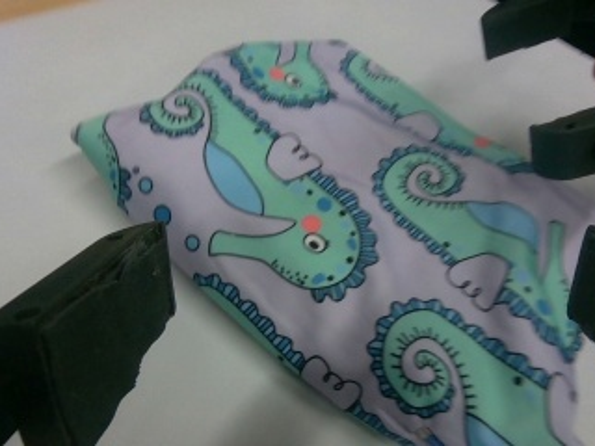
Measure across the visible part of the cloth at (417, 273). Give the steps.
Physical size: about 18.9 cm
Edges: (150, 102), (573, 373)
Apparent size = sqrt((573 - 150)^2 + (373 - 102)^2) = 502 px
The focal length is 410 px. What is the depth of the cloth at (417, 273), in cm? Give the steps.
Distance = focal length * physical size / apparent size = 410 * 18.9 / 502 = 15.4 cm
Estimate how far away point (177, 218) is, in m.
0.154
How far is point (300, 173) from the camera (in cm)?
17.3
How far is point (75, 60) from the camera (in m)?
0.219
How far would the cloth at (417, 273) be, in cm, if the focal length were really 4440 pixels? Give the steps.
Distance = focal length * physical size / apparent size = 4440 * 18.9 / 502 = 167.2 cm
